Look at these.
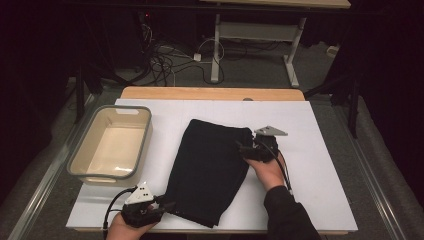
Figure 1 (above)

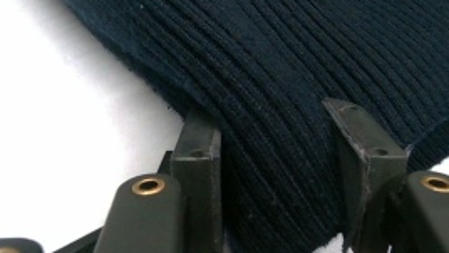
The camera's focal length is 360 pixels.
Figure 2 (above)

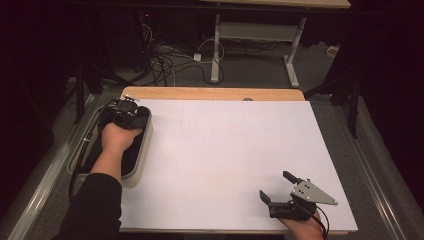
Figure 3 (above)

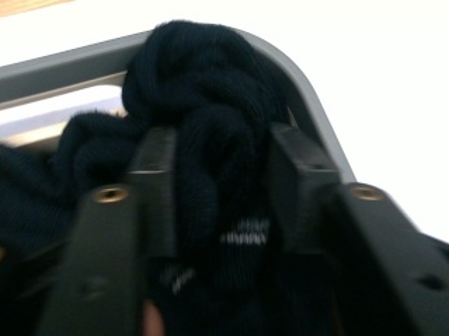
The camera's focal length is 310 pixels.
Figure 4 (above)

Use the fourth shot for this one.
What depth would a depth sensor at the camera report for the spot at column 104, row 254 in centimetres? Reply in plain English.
Estimated at 6.0 centimetres.

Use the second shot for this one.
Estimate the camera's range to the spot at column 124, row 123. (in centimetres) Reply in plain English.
12.2 centimetres from the camera.

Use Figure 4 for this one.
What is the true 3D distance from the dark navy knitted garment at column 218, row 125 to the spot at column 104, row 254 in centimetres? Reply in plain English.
roughly 6.1 centimetres

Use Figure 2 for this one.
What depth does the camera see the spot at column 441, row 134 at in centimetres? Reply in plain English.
About 11.7 centimetres from the camera.

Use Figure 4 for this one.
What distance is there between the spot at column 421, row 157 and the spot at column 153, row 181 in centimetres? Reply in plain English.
I get 17.2 centimetres.

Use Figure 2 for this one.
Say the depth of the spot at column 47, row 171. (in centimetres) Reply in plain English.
Looks like 10.9 centimetres.

